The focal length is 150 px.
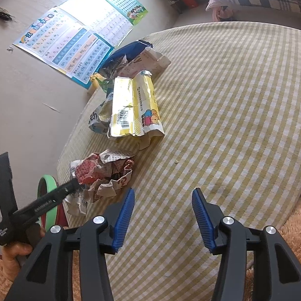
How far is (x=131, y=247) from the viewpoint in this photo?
0.495 ft

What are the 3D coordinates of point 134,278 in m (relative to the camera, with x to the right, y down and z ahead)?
(-0.023, 0.153, 0.131)

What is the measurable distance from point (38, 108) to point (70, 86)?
218 mm

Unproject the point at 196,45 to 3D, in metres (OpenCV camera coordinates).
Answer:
(0.079, -0.190, 0.213)

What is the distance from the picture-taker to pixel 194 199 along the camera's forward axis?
0.102 meters

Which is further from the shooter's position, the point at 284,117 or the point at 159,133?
the point at 159,133

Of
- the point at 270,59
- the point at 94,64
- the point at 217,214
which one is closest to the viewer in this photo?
the point at 217,214

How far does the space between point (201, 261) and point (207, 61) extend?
0.807 feet

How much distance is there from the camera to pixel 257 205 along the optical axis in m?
0.090

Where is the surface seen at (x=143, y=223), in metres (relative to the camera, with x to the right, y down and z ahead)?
(-0.009, 0.081, 0.154)

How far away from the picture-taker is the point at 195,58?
0.200m

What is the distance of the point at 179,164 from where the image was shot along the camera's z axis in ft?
0.501

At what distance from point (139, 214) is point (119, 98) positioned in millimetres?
153

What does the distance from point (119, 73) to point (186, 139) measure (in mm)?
194

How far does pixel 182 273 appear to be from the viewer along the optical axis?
104 millimetres

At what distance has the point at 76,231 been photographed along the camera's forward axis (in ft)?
0.226

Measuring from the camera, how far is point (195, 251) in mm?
107

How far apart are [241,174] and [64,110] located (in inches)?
31.64

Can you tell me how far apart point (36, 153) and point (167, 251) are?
0.722 meters

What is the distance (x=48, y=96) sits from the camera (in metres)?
0.595

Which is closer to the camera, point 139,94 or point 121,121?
point 121,121

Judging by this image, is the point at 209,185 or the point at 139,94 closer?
the point at 209,185

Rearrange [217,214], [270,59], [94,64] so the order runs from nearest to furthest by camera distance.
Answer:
[217,214] < [270,59] < [94,64]
